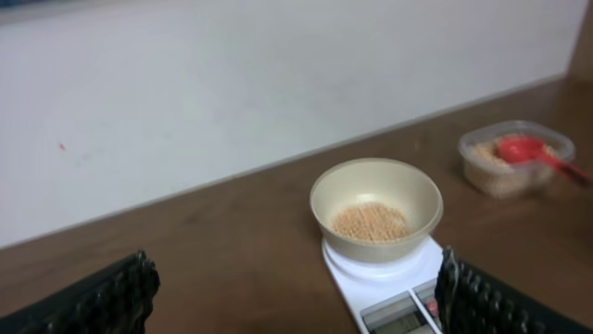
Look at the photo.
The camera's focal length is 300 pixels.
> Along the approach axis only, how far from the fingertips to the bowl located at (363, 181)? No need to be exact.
34cm.
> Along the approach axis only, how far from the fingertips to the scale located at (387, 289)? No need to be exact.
20cm.
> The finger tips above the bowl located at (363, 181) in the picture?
No.
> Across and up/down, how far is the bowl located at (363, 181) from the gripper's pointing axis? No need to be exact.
Right: 10cm / down: 15cm.
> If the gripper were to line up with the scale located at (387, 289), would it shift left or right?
Right.
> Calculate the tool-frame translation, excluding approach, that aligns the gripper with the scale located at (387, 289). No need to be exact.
Right: 11cm / down: 23cm.
